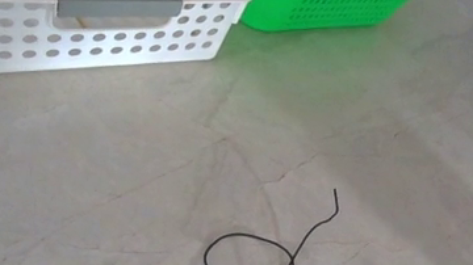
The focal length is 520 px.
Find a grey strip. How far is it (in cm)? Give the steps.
Position in the image: (78, 3)
Edge pixels: (58, 2), (181, 2)
Size in the image = 181 − 58 = 123 px
Actual size ≈ 7.7 cm
Distance = focal length × actual size / size in the image = 520 × 7.7 / 123 = 32.6 cm
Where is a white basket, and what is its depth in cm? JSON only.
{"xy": [4, 26], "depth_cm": 31.4}
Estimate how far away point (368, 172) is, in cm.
45.0
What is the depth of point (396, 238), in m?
0.422
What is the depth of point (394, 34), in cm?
58.7
